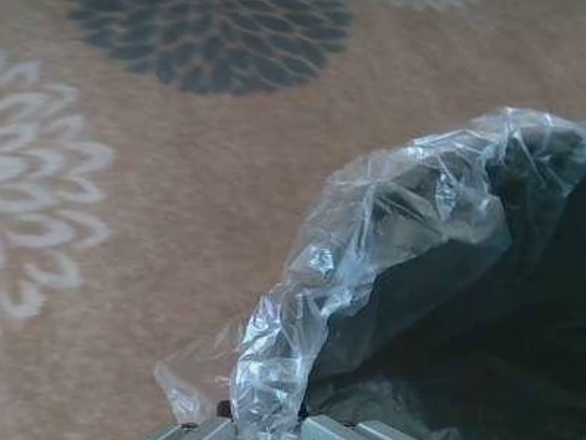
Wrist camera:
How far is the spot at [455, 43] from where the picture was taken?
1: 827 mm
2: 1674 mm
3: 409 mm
1
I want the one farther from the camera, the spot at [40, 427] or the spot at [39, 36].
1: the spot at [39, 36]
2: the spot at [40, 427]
1
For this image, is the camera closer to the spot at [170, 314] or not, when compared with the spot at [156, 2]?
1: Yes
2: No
1
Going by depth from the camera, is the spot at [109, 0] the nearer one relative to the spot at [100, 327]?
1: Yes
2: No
2
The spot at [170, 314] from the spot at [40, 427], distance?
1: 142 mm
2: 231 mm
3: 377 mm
1
